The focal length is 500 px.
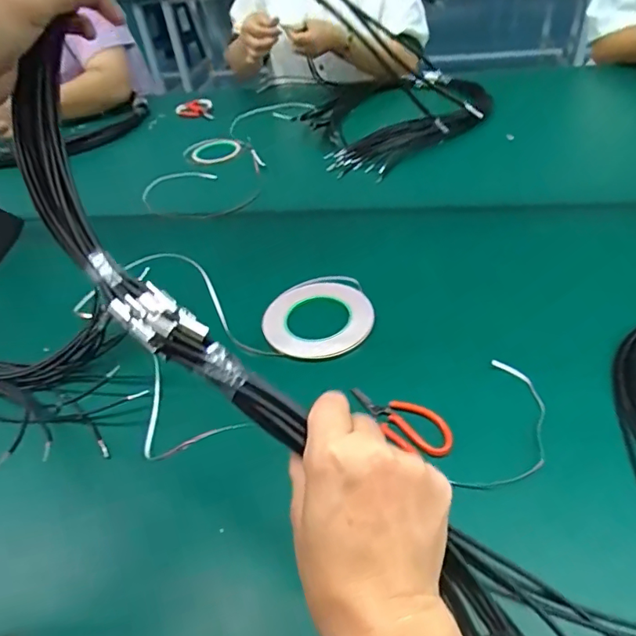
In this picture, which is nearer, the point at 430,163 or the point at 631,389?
the point at 631,389

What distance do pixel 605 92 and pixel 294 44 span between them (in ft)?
2.35

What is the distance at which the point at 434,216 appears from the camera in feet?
2.54

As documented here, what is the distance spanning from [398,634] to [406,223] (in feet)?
2.15

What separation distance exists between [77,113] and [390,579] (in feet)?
4.36

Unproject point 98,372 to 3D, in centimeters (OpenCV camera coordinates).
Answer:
(-24.8, 6.2, 56.4)

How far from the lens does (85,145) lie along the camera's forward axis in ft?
3.53

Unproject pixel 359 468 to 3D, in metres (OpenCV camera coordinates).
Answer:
(0.019, 0.069, 0.227)

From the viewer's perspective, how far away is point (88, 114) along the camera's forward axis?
121.2 cm

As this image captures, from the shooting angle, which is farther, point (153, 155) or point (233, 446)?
point (153, 155)

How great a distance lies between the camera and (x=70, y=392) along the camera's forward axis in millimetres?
562

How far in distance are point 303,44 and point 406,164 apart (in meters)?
0.37

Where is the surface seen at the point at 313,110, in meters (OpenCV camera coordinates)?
(-0.009, -0.431, 1.035)

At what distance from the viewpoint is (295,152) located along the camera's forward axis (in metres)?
0.95

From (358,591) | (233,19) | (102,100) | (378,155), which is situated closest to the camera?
(358,591)

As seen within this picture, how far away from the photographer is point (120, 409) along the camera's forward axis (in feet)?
1.72

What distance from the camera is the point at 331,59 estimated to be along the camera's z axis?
1.08 meters

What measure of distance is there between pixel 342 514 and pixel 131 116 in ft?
3.80

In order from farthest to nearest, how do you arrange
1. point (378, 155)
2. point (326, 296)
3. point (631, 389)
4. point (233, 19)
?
point (233, 19) → point (378, 155) → point (326, 296) → point (631, 389)

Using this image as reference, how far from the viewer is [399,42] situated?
1.08 meters

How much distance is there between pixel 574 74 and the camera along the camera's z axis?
1.23 meters

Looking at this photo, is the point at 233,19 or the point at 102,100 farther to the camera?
the point at 102,100

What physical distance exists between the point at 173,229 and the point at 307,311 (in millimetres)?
353
